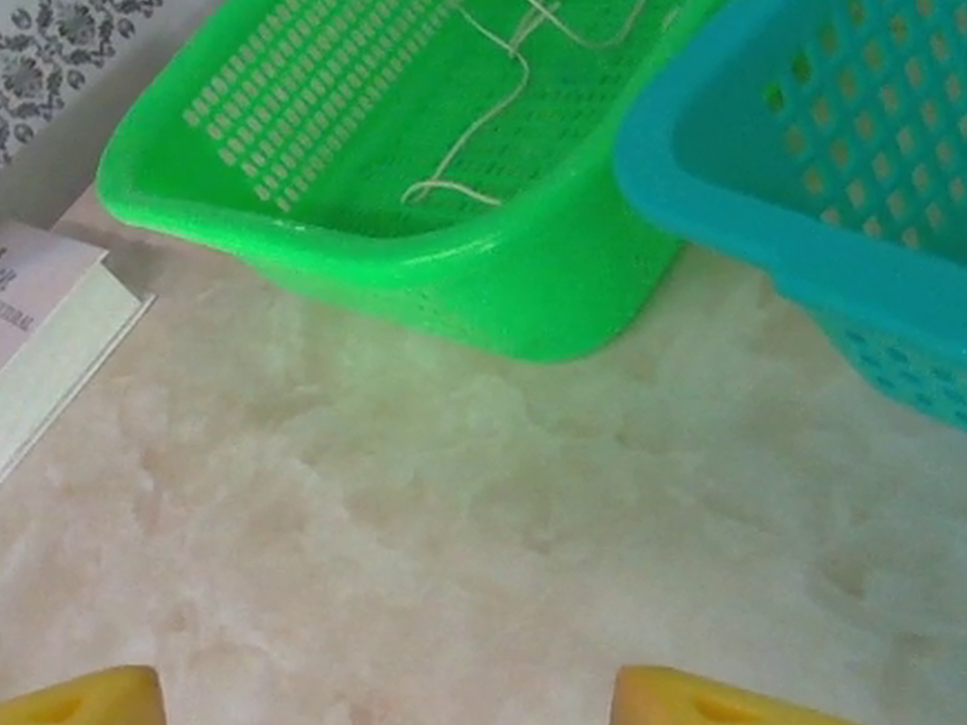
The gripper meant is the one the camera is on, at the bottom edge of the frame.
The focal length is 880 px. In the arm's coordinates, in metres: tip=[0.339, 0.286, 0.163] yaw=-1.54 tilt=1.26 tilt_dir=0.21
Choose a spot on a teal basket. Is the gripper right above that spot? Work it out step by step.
Teal basket: at (870, 132)
Going straight down, the gripper lands: below the image
Offset right in the image ≈ 0.097 m
Offset up in the image ≈ 0.165 m
Image right, in the arm's axes = (cos(yaw), sin(yaw)) = (cos(-1.54), sin(-1.54)) = (0.031, -1.000)
Image up, in the arm's axes = (-sin(yaw), cos(yaw)) = (1.000, 0.031)
Move = offset right × image right + offset up × image up = 0.097 × (0.031, -1.000) + 0.165 × (1.000, 0.031) = (0.168, -0.092) m
Target = tip + move = (0.339, 0.286) + (0.168, -0.092) = (0.507, 0.194) m
Distance to move = √(0.168² + (-0.092)²) = 0.192 m
Lined up (within 0.02 m)? 0.192 ≥ 0.02, so no
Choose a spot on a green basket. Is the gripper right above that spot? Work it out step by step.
Green basket: at (327, 87)
Going straight down, the gripper lands: below the image
Offset right in the image ≈ -0.085 m
Offset up in the image ≈ 0.374 m
Image right, in the arm's axes = (cos(yaw), sin(yaw)) = (cos(-1.54), sin(-1.54)) = (0.031, -1.000)
Image up, in the arm's axes = (-sin(yaw), cos(yaw)) = (1.000, 0.031)
Move = offset right × image right + offset up × image up = -0.085 × (0.031, -1.000) + 0.374 × (1.000, 0.031) = (0.371, 0.097) m
Target = tip + move = (0.339, 0.286) + (0.371, 0.097) = (0.710, 0.383) m
Distance to move = √(0.371² + 0.097²) = 0.383 m
Lined up (within 0.02 m)? 0.383 ≥ 0.02, so no
